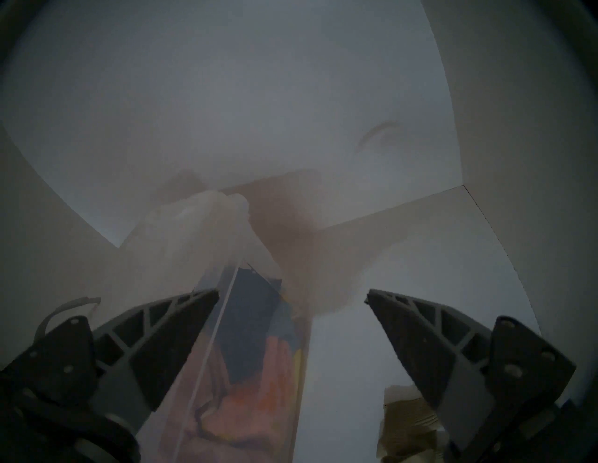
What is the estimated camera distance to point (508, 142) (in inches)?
7.83

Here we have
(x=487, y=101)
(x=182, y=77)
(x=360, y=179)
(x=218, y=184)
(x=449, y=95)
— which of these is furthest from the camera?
(x=218, y=184)

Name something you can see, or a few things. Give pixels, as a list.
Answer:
- storage bin (226, 356)

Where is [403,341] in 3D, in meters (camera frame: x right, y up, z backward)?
(0.041, -0.043, -0.081)

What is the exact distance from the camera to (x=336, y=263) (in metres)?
0.431

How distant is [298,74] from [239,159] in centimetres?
18.4

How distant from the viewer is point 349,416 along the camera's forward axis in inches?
9.83

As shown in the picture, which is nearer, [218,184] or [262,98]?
[262,98]

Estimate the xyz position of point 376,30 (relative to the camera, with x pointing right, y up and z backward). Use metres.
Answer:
(0.110, 0.268, -0.264)

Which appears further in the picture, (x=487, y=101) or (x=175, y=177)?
(x=175, y=177)

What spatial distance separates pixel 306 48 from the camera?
0.292m

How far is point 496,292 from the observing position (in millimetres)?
259

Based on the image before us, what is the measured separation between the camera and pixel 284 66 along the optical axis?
31.2cm

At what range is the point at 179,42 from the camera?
292mm

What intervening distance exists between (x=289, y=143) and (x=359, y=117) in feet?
0.408

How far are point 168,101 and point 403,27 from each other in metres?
0.385

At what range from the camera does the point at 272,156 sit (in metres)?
0.415

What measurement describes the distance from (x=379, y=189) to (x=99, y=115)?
22.74 inches
